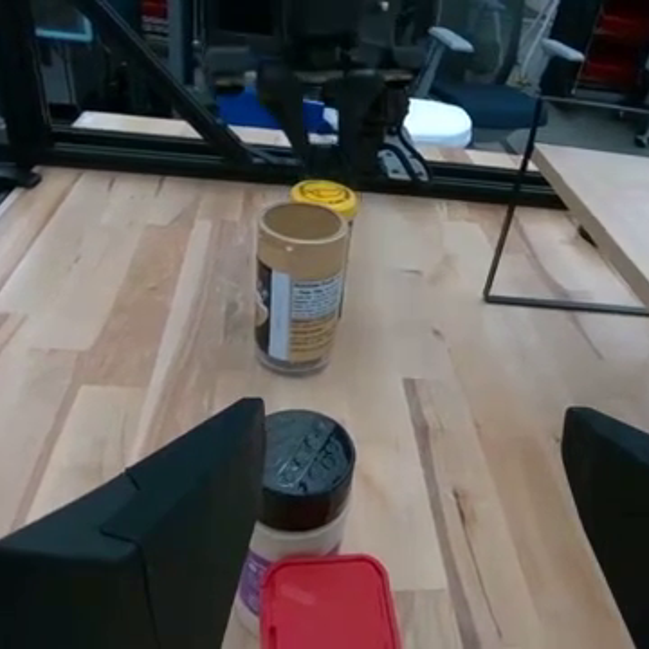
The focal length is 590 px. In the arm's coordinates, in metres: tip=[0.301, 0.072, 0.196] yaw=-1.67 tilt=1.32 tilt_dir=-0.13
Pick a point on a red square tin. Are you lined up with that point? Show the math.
Red square tin: at (319, 604)
Going straight down, the gripper lands: below the picture
Offset right in the picture ≈ -0.015 m
Offset up in the picture ≈ 0.036 m
Picture right, in the arm's axes = (cos(yaw), sin(yaw)) = (cos(-1.67), sin(-1.67)) = (-0.099, -0.995)
Picture up, in the arm's axes = (-sin(yaw), cos(yaw)) = (0.995, -0.099)
Move = offset right × picture right + offset up × picture up = -0.015 × (-0.099, -0.995) + 0.036 × (0.995, -0.099) = (0.037, 0.011) m
Goal = tip + move = (0.301, 0.072) + (0.037, 0.011) = (0.338, 0.083) m
Distance to move = √(0.037² + 0.011²) = 0.039 m
Lined up (within 0.02 m)? 0.039 ≥ 0.02, so no
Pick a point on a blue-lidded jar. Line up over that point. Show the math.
Blue-lidded jar: at (301, 476)
Going straight down, the gripper lands: below the picture
Offset right in the picture ≈ -0.025 m
Offset up in the picture ≈ 0.067 m
Picture right, in the arm's axes = (cos(yaw), sin(yaw)) = (cos(-1.67), sin(-1.67)) = (-0.099, -0.995)
Picture up, in the arm's axes = (-sin(yaw), cos(yaw)) = (0.995, -0.099)
Move = offset right × picture right + offset up × picture up = -0.025 × (-0.099, -0.995) + 0.067 × (0.995, -0.099) = (0.069, 0.018) m
Goal = tip + move = (0.301, 0.072) + (0.069, 0.018) = (0.370, 0.090) m
Distance to move = √(0.069² + 0.018²) = 0.071 m
Lined up before the move (within 0.02 m)? 0.071 ≥ 0.02, so no
